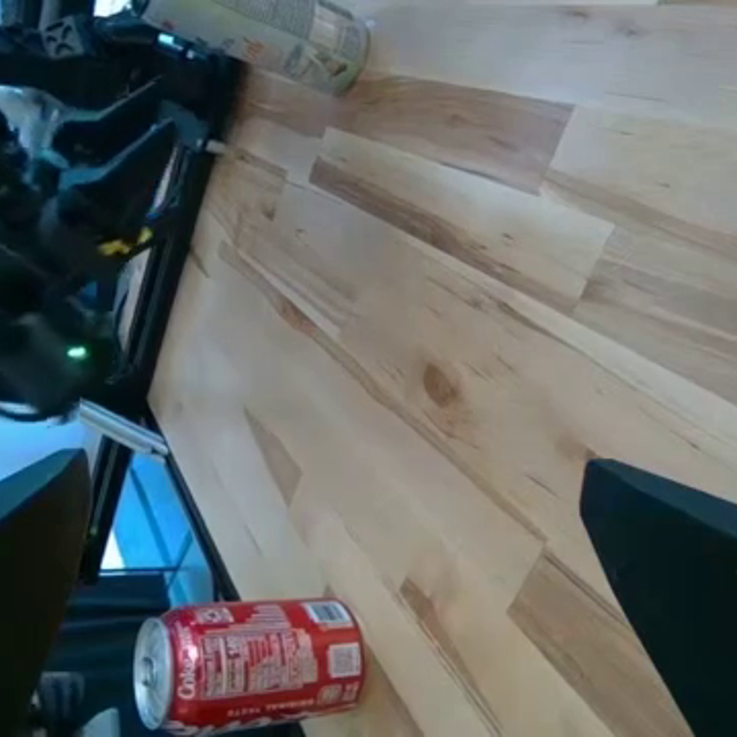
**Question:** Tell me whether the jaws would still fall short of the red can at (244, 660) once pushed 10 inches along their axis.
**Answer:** no

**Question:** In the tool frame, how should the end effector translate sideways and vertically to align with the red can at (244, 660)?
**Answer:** left 1.3 inches / down 8.3 inches

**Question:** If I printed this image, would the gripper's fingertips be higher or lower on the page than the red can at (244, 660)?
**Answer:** higher

